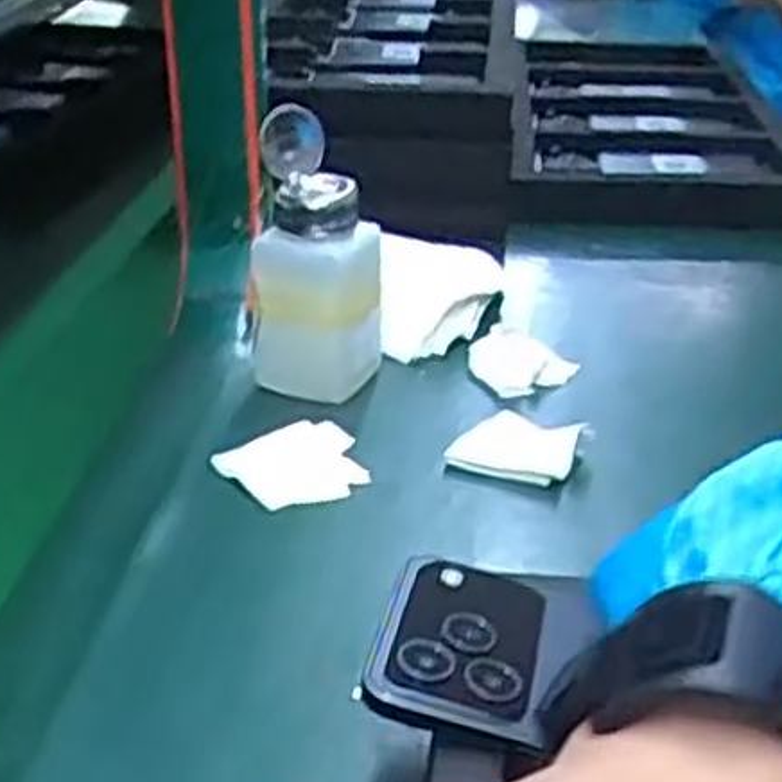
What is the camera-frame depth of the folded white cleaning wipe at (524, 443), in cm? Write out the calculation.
Edges: (452, 441), (575, 463)
Physical size across the view ≈ 5.7 cm
Size in pixels = √((575 - 452)² + (463 - 441)²) = 125 px
Focal length ≈ 1240 px
Distance = focal length · physical size / size in pixels = 1240 · 5.7 / 125 = 56.5 cm
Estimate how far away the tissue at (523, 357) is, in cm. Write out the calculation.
Edges: (475, 339), (555, 388)
Physical size across the view ≈ 4.9 cm
Size in pixels = √((555 - 475)² + (388 - 339)²) = 94 px
Distance = focal length · physical size / size in pixels = 1240 · 4.9 / 94 = 64.6 cm
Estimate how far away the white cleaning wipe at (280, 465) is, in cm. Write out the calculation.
Edges: (227, 479), (351, 434)
Physical size across the view ≈ 6.0 cm
Size in pixels = √((351 - 227)² + (479 - 434)²) = 132 px
Distance = focal length · physical size / size in pixels = 1240 · 6.0 / 132 = 56.4 cm
